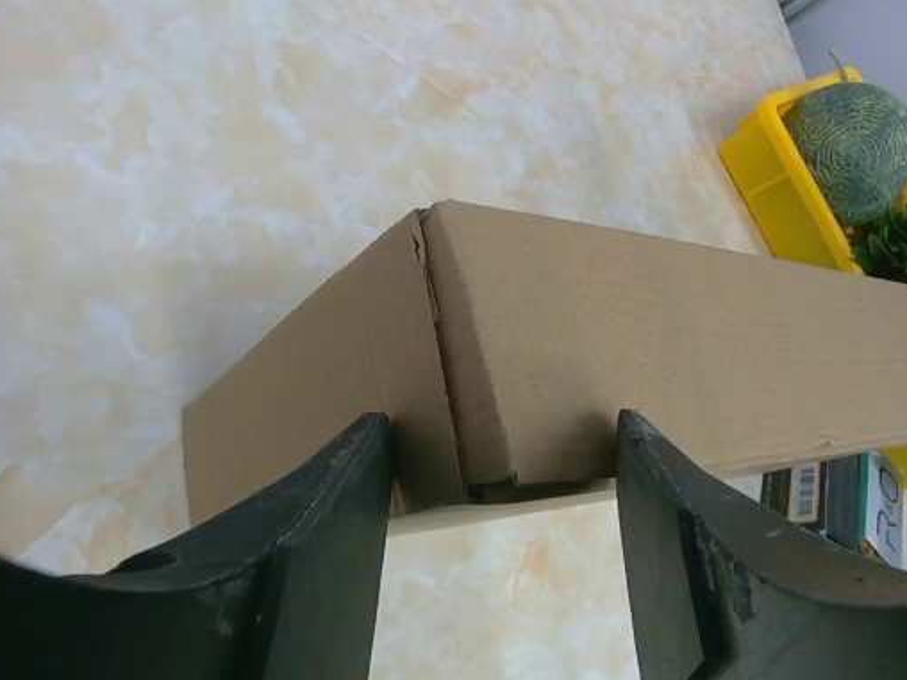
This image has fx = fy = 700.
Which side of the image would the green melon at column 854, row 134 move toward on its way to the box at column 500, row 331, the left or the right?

left

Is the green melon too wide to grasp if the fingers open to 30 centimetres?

No

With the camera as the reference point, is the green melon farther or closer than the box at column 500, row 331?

farther

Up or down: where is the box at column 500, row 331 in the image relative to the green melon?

down

